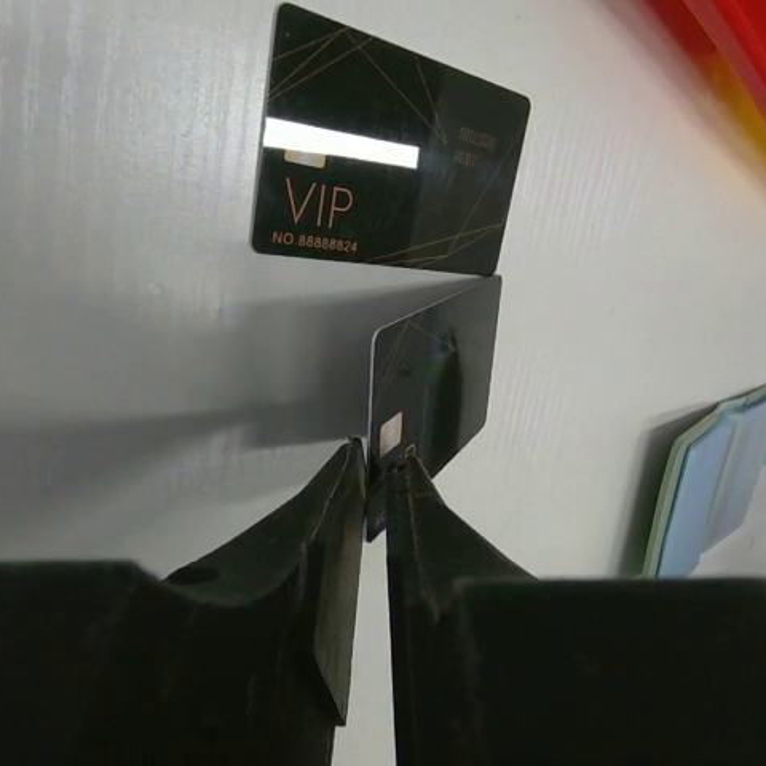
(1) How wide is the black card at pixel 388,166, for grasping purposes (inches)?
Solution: 2 inches
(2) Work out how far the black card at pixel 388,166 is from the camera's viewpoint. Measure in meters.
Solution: 0.16 meters
